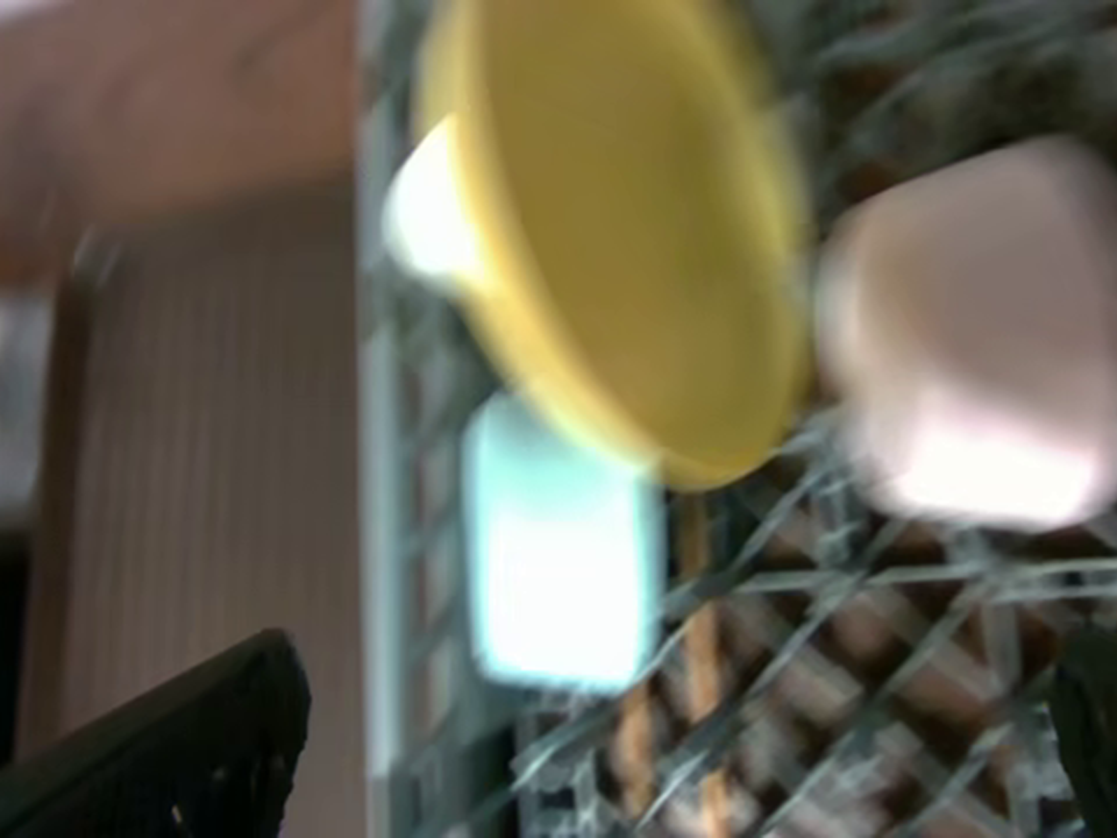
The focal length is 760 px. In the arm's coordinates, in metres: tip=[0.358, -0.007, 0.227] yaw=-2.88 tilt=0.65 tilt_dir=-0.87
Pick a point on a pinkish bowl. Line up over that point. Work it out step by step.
Pinkish bowl: at (985, 327)
Going straight down, the gripper lands at: (835, 583)
Gap right in the image ~ 0.050 m
Gap up in the image ~ 0.071 m
Image right, in the arm's axes = (cos(yaw), sin(yaw)) = (cos(-2.88), sin(-2.88)) = (-0.966, -0.259)
Image up, in the arm's axes = (-sin(yaw), cos(yaw)) = (0.259, -0.966)
Move = gap right * image right + gap up * image up = 0.050 * (-0.966, -0.259) + 0.071 * (0.259, -0.966) = (-0.030, -0.082) m
Target = tip + move = (0.358, -0.007) + (-0.030, -0.082) = (0.328, -0.089) m
Length of the move = sqrt((-0.030)**2 + (-0.082)**2) = 0.087 m
Lined up before moving (within 0.02 m)? 0.087 >= 0.02, so no
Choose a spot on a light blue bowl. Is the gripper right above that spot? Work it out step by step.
Light blue bowl: at (555, 571)
Going straight down, the gripper lands at: (835, 583)
Gap right in the image ~ -0.076 m
Gap up in the image ~ 0.008 m
Image right, in the arm's axes = (cos(yaw), sin(yaw)) = (cos(-2.88), sin(-2.88)) = (-0.966, -0.259)
Image up, in the arm's axes = (-sin(yaw), cos(yaw)) = (0.259, -0.966)
Move = gap right * image right + gap up * image up = -0.076 * (-0.966, -0.259) + 0.008 * (0.259, -0.966) = (0.075, 0.012) m
Target = tip + move = (0.358, -0.007) + (0.075, 0.012) = (0.433, 0.005) m
Length of the move = sqrt(0.075**2 + 0.012**2) = 0.076 m
Lined up (within 0.02 m)? 0.076 >= 0.02, so no
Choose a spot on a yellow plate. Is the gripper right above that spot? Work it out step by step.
Yellow plate: at (601, 210)
Going straight down, the gripper lands at: (835, 583)
Gap right in the image ~ -0.048 m
Gap up in the image ~ 0.109 m
Image right, in the arm's axes = (cos(yaw), sin(yaw)) = (cos(-2.88), sin(-2.88)) = (-0.966, -0.259)
Image up, in the arm's axes = (-sin(yaw), cos(yaw)) = (0.259, -0.966)
Move = gap right * image right + gap up * image up = -0.048 * (-0.966, -0.259) + 0.109 * (0.259, -0.966) = (0.075, -0.093) m
Target = tip + move = (0.358, -0.007) + (0.075, -0.093) = (0.433, -0.100) m
Length of the move = sqrt(0.075**2 + (-0.093)**2) = 0.119 m
Lined up (within 0.02 m)? 0.119 >= 0.02, so no
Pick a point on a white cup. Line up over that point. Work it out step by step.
White cup: at (422, 210)
Going straight down, the gripper lands at: (835, 583)
Gap right in the image ~ -0.136 m
Gap up in the image ~ 0.137 m
Image right, in the arm's axes = (cos(yaw), sin(yaw)) = (cos(-2.88), sin(-2.88)) = (-0.966, -0.259)
Image up, in the arm's axes = (-sin(yaw), cos(yaw)) = (0.259, -0.966)
Move = gap right * image right + gap up * image up = -0.136 * (-0.966, -0.259) + 0.137 * (0.259, -0.966) = (0.167, -0.097) m
Target = tip + move = (0.358, -0.007) + (0.167, -0.097) = (0.525, -0.104) m
Length of the move = sqrt(0.167**2 + (-0.097)**2) = 0.193 m
Lined up before moving (within 0.02 m)? 0.193 >= 0.02, so no
